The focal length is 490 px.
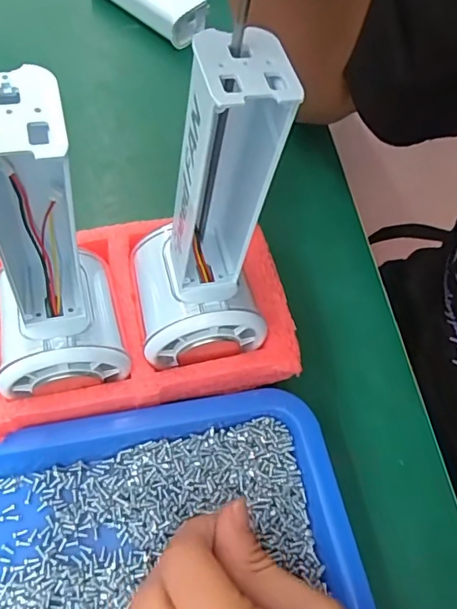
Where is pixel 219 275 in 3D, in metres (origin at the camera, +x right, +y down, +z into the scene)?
(-0.005, -0.012, 0.217)

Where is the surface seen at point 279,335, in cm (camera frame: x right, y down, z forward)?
(2.3, 1.5, 23.8)

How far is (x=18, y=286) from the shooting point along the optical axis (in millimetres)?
192

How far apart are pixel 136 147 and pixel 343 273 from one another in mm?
163

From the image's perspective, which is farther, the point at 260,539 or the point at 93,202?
the point at 93,202

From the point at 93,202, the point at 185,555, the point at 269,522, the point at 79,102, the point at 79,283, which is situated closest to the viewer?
the point at 185,555

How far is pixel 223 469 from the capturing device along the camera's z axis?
237 mm

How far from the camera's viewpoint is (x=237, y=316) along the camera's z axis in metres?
0.21

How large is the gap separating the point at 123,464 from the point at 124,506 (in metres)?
0.02

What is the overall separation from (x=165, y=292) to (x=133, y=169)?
5.69 inches

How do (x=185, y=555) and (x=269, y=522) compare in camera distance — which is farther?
(x=269, y=522)

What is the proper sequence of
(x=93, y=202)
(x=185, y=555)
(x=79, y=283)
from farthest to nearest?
(x=93, y=202) → (x=79, y=283) → (x=185, y=555)

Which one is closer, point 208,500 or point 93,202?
point 208,500

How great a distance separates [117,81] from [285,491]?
1.021 feet

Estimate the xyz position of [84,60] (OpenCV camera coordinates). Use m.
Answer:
(-0.114, -0.190, 0.378)

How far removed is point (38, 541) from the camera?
0.21m

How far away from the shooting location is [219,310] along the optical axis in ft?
0.69

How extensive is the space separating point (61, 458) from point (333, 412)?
14.4 cm

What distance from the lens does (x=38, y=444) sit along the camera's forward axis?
21.6cm

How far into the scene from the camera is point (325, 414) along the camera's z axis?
0.27 m

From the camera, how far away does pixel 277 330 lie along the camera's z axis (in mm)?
239

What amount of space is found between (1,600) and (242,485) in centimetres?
11.7

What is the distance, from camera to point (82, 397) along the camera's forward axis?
0.697ft
